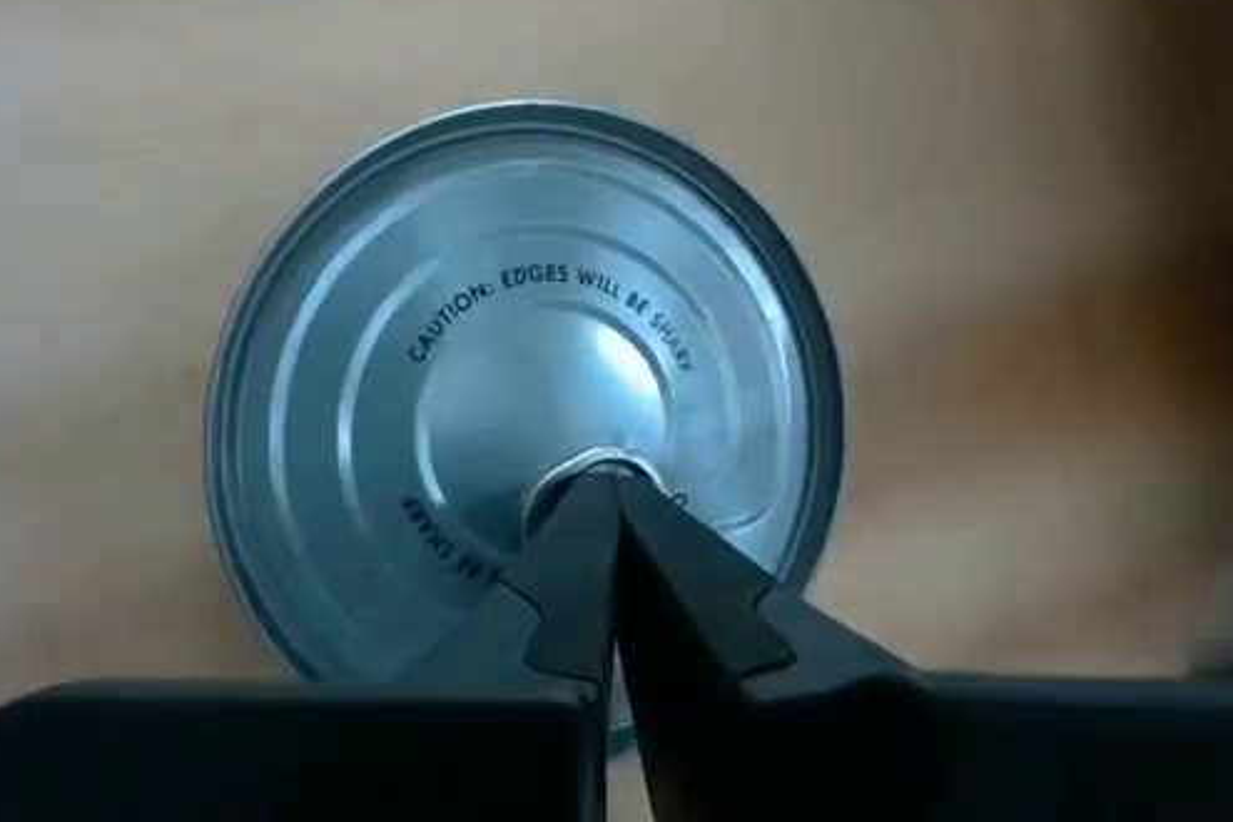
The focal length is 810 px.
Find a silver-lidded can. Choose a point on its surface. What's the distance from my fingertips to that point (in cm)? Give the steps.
Where the fingertips would meet: at (617, 522), depth ~ 11.0 cm
Silver-lidded can: at (529, 312), depth ~ 11.4 cm
Ahead = object depth - fingertip depth = 11.4 - 11.0 = 0.4 cm
Right of the fingertips ~ -1.2 cm
Down from the fingertips ~ -2.9 cm
Total distance = sqrt(ahead**2 + right**2 + down**2) = sqrt(0.4**2 + (-1.2)**2 + (-2.9)**2) = 3.2 cm
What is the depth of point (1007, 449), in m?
0.14
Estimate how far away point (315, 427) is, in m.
0.11
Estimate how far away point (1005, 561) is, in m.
0.14
